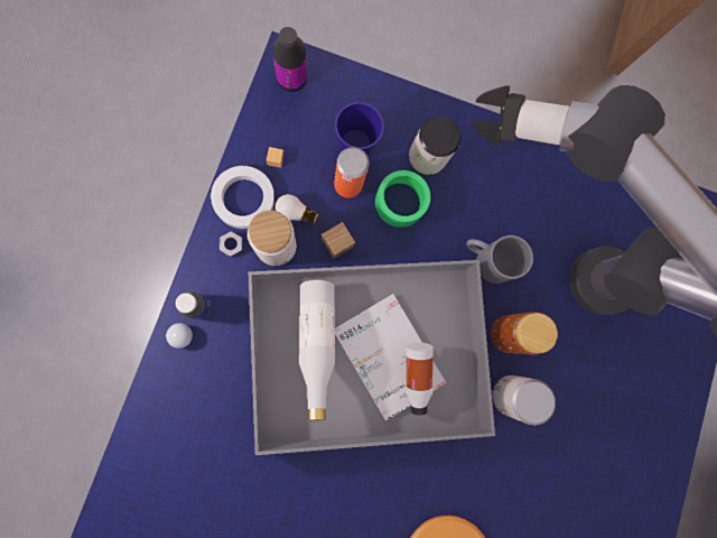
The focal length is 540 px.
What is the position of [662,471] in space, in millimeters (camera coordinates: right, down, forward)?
(564, 375, 1005)

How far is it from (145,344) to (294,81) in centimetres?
96.9

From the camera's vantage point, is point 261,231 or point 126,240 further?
point 126,240

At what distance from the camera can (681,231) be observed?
76.5cm

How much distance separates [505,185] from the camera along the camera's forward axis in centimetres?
105.3

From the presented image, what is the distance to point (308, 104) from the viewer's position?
1042 millimetres

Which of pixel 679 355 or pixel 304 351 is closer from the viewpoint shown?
pixel 304 351

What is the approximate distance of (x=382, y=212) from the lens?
99.0 centimetres

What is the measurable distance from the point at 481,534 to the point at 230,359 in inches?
21.18

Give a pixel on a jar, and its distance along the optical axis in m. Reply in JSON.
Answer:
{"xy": [523, 333], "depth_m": 0.872}

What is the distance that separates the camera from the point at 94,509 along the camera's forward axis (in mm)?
919

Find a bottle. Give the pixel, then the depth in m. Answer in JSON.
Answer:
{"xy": [290, 61], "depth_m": 0.934}

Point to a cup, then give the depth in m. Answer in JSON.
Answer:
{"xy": [359, 127], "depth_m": 1.028}

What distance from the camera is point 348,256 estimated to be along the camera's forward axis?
1010 millimetres

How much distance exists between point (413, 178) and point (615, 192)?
41.3cm

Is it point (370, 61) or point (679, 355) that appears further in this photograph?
point (370, 61)

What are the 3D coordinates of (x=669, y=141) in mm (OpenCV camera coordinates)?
(1041, -426, 1816)

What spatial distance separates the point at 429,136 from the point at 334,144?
19.6cm

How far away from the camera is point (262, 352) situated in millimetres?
972

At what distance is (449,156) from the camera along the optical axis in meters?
0.950
